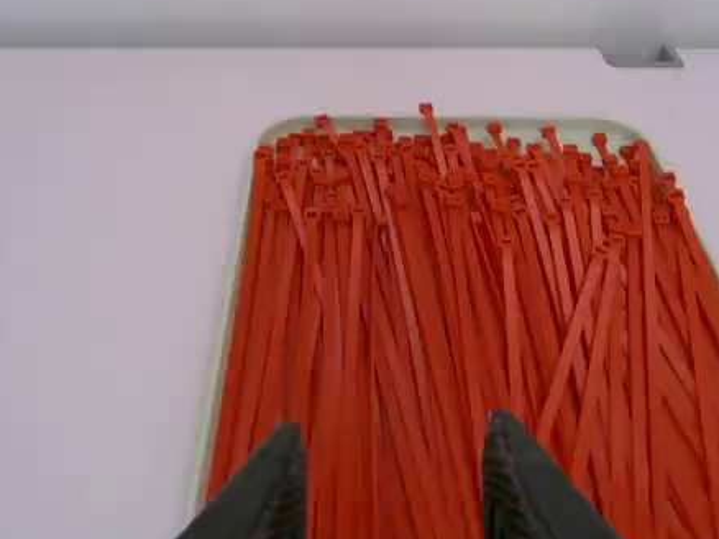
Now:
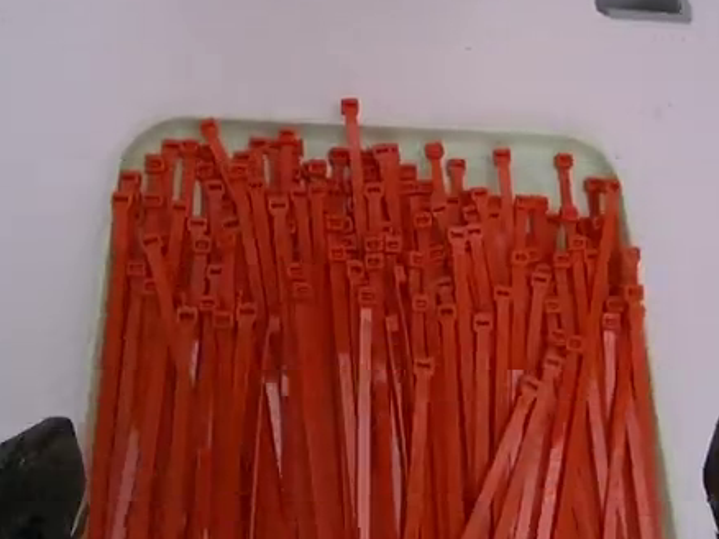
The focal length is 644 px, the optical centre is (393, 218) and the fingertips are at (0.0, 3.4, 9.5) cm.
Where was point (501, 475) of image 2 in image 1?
[587, 313]
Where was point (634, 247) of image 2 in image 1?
[669, 174]
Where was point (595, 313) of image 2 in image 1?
[645, 213]
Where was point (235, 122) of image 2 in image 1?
[340, 120]
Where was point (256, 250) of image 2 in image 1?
[363, 183]
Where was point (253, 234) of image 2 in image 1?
[360, 173]
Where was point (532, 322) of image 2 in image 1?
[593, 220]
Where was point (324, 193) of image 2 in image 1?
[412, 150]
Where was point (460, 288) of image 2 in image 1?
[528, 196]
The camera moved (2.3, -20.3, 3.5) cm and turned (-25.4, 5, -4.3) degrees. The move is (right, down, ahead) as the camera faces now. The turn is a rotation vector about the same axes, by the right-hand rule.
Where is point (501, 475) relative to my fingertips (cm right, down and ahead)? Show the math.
Match in image 1: (587, 313)
Lens distortion: small
Without the rotation = (587, 313) rotated by (25.4, -5, 4.3) degrees = (534, 35)
Shift in y = 35 - 475 = -440 px
Pixels from centre = 35 - 218 = -183 px
Depth = (focal length * move down - pixels from centre * move ahead) / shift = (644 * (-20.3) - (-183) * 3.5) / (-440) = (-13073.2 - (-640.5)) / (-440) = -12432.7 / (-440) = 28.3 cm
Right of the camera = (x - centre x) * depth / focal length = (501 - 393) * 28.3 / 644 = 4.7 cm
Down from the camera = (y - centre y) * depth / focal length = (475 - 218) * 28.3 / 644 = 11.3 cm
From the fingertips = (right, down, depth) - fingertips = (4.7, 11.3, 28.3) - (0.0, 3.4, 9.5) = (4.7, 7.9, 18.8) cm
If I closed now, would that point be between the fingertips? no
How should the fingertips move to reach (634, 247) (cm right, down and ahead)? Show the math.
Match in image 1: (669, 174)
Lens distortion: small
Without the rotation = (669, 174) rotated by (25.4, -5, 4.3) degrees = (650, -113)
Shift in y = -113 - 247 = -360 px
Pixels from centre = -113 - 218 = -331 px
Depth = (focal length * move down - pixels from centre * move ahead) / shift = (644 * (-20.3) - (-331) * 3.5) / (-360) = (-13073.2 - (-1158.5)) / (-360) = -11914.7 / (-360) = 33.1 cm
Right of the camera = (x - centre x) * depth / focal length = (634 - 393) * 33.1 / 644 = 12.4 cm
Down from the camera = (y - centre y) * depth / focal length = (247 - 218) * 33.1 / 644 = 1.5 cm
From the fingertips = (right, down, depth) - fingertips = (12.4, 1.5, 33.1) - (0.0, 3.4, 9.5) = (12.4, -1.9, 23.6) cm
If I closed now, would that point be between the fingertips? no
